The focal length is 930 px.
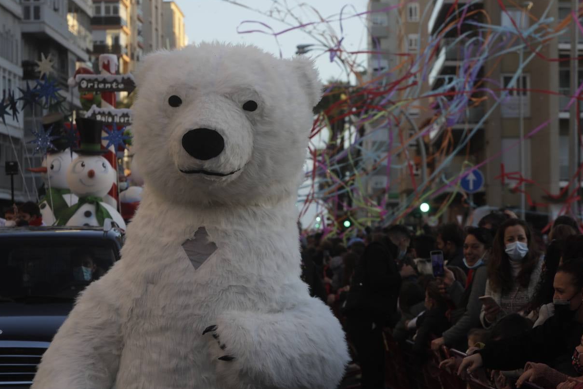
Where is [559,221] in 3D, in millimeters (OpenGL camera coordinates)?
(2471, -244, -8557)

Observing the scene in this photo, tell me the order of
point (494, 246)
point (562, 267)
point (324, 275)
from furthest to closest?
point (324, 275) > point (494, 246) > point (562, 267)

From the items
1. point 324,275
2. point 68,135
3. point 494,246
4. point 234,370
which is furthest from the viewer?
point 324,275

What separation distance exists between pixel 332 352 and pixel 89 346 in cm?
101

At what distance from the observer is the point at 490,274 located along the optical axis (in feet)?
21.9

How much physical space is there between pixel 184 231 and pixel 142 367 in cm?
58

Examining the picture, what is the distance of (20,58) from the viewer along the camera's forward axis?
134 feet

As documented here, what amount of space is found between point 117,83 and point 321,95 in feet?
37.3

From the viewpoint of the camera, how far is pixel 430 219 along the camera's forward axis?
997 inches

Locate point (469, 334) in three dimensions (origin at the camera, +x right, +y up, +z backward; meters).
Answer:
(1.24, -0.97, -6.47)

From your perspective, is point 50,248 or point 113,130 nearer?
point 50,248

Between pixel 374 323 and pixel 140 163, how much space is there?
525 cm

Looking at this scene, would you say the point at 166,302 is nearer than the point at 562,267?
Yes

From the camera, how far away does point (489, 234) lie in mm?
8128

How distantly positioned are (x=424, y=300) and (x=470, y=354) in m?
3.39

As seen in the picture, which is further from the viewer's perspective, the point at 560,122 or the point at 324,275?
the point at 560,122

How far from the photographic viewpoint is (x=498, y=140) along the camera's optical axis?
43.2 metres

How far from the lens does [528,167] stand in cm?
4263

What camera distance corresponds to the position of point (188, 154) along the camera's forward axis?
3691 mm

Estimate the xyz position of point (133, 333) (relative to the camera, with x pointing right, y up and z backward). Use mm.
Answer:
(-656, -574, -3865)

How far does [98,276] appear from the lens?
266 inches

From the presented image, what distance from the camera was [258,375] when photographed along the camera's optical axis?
11.7 feet

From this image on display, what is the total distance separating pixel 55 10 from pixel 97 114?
32.4m
